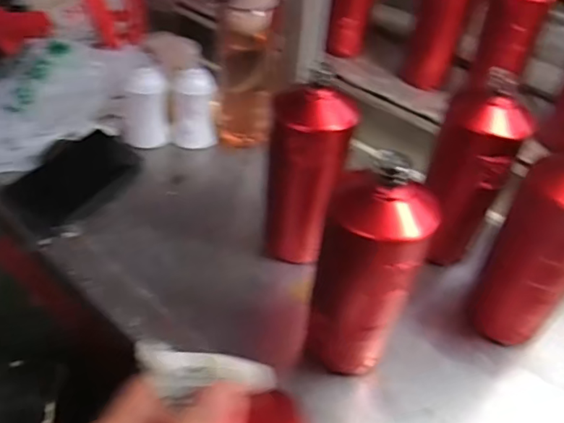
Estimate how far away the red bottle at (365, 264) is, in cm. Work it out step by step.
Edge pixels: (406, 159), (319, 365)
Actual span ≈ 18.3 cm
Apparent span = √((406 − 319)² + (365 − 159)²) = 224 px
Focal length ≈ 540 px
Distance = focal length × actual span / apparent span = 540 × 18.3 / 224 = 44.1 cm
